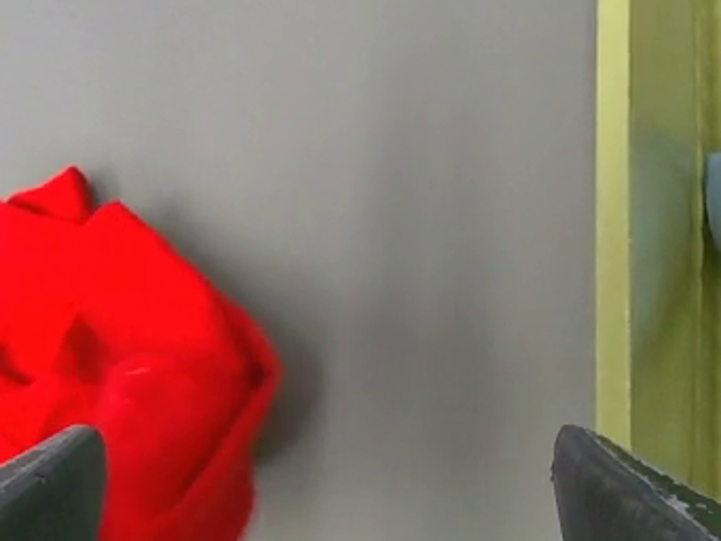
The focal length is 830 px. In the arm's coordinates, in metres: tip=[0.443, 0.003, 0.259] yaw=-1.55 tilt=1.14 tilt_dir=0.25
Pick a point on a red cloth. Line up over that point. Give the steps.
Red cloth: pixel (87, 324)
Going straight down, the gripper lands at: (580, 484)
Gap right in the image ~ -0.257 m
Gap up in the image ~ 0.089 m
Image right, in the arm's axes = (cos(yaw), sin(yaw)) = (cos(-1.55), sin(-1.55)) = (0.021, -1.000)
Image up, in the arm's axes = (-sin(yaw), cos(yaw)) = (1.000, 0.021)
Move = gap right * image right + gap up * image up = -0.257 * (0.021, -1.000) + 0.089 * (1.000, 0.021) = (0.084, 0.259) m
Target = tip + move = (0.443, 0.003) + (0.084, 0.259) = (0.527, 0.262) m
Distance to move = sqrt(0.084**2 + 0.259**2) = 0.272 m
Lined up to begin with (within 0.02 m)? 0.272 >= 0.02, so no
